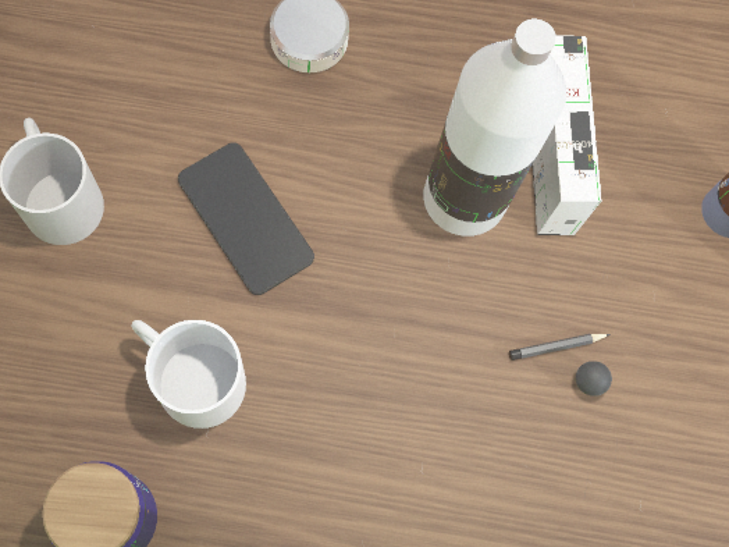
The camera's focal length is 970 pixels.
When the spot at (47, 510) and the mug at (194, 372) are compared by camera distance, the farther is the mug at (194, 372).
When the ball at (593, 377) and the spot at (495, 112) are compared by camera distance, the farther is the ball at (593, 377).
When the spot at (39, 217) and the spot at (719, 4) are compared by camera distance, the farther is the spot at (719, 4).
